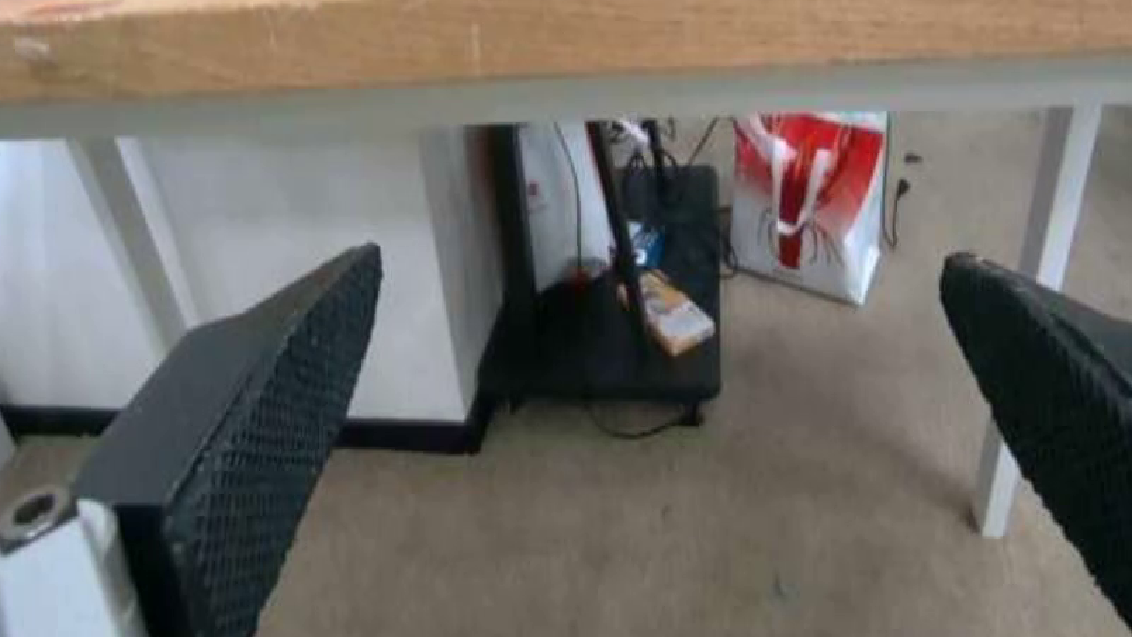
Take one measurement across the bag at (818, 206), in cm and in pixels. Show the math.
Real size ~ 28.5 cm
Edges: (733, 204), (881, 209)
Size in pixels = sqrt((881 - 733)**2 + (209 - 204)**2) = 148 px
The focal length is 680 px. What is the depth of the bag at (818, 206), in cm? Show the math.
Depth = focal length * real size / size in pixels = 680 * 28.5 / 148 = 130.9 cm
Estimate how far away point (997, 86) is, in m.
0.182
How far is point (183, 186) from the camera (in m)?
1.031
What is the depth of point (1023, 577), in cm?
88.6
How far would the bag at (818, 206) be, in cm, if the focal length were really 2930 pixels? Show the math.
Depth = focal length * real size / size in pixels = 2930 * 28.5 / 148 = 564.2 cm
